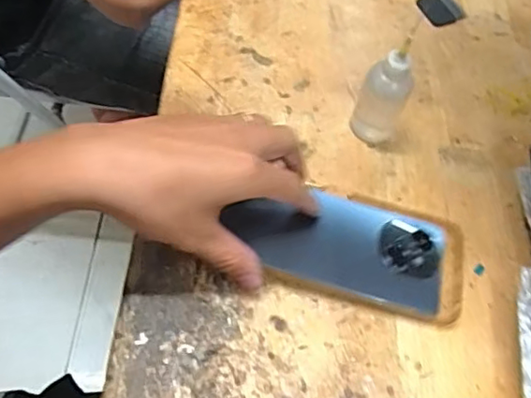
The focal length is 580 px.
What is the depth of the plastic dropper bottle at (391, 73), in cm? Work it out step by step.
Edge pixels: (419, 16), (366, 143)
Actual span parallel to the image plane ≈ 10.6 cm
Apparent span = √((419 - 366)² + (143 - 16)²) = 138 px
Depth = focal length × actual span / apparent span = 580 × 10.6 / 138 = 44.6 cm
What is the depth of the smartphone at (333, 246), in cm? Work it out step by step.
Edge pixels: (220, 213), (443, 275)
Actual span parallel to the image plane ≈ 16.5 cm
Apparent span = √((443 - 220)² + (275 - 213)²) = 231 px
Depth = focal length × actual span / apparent span = 580 × 16.5 / 231 = 41.4 cm
